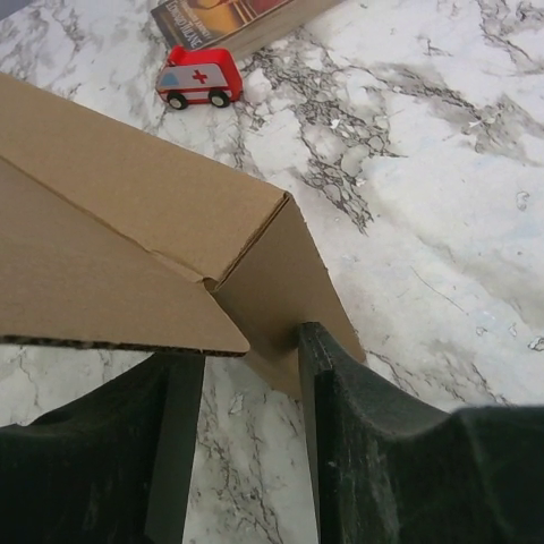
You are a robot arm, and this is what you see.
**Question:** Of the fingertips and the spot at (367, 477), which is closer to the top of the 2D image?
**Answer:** The fingertips

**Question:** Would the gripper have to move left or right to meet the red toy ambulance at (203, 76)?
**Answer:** Left

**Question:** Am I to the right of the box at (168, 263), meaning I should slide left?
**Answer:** Yes

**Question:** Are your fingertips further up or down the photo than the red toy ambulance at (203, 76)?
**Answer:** Down

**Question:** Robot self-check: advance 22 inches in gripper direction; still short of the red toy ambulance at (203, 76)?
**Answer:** No

